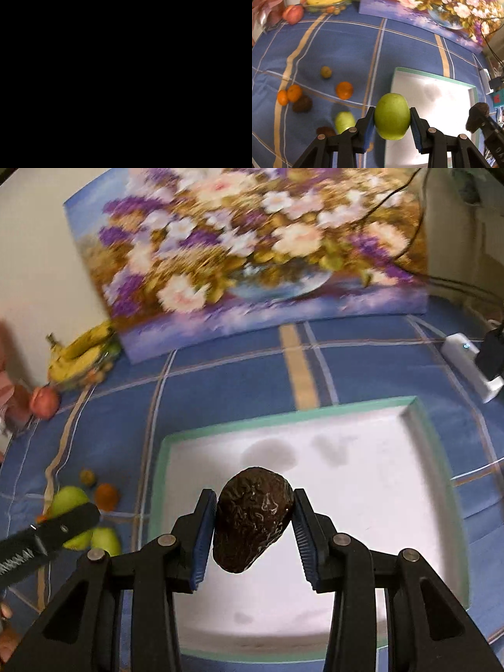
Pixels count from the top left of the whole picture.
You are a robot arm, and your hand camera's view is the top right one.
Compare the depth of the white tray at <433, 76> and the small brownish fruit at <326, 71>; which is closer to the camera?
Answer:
the small brownish fruit
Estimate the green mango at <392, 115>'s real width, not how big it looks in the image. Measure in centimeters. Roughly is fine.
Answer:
4 centimetres
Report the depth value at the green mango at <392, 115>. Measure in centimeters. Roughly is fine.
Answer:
10 centimetres
